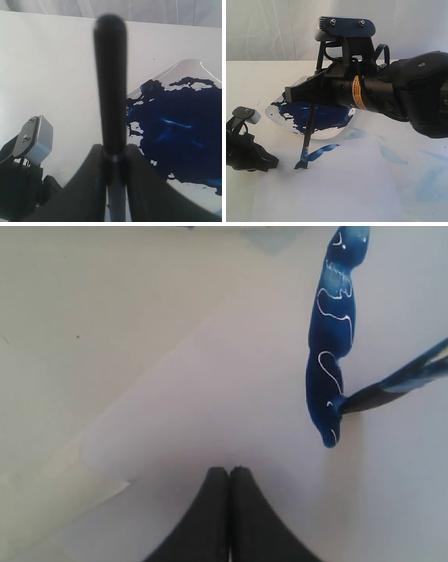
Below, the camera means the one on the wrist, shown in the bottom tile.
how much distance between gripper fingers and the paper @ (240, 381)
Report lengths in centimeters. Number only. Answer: 4.8
